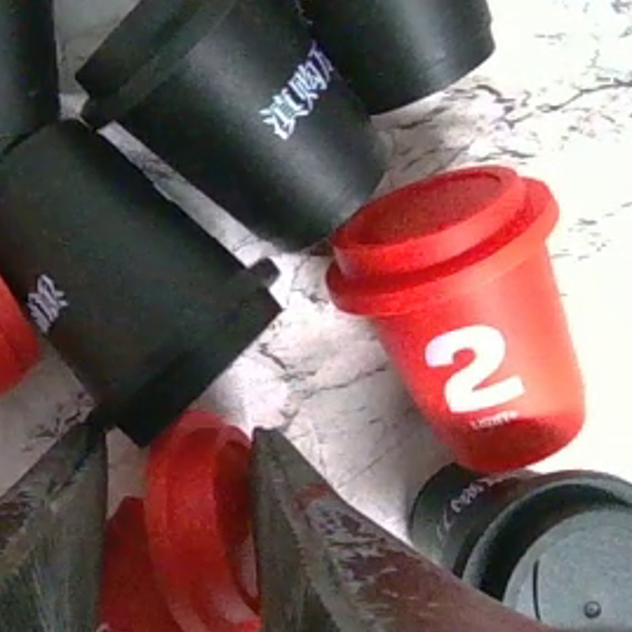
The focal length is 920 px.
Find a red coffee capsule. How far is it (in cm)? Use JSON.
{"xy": [447, 261], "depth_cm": 13.3}
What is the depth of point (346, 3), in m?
0.133
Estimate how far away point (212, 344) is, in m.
0.130
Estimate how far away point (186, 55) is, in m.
0.124
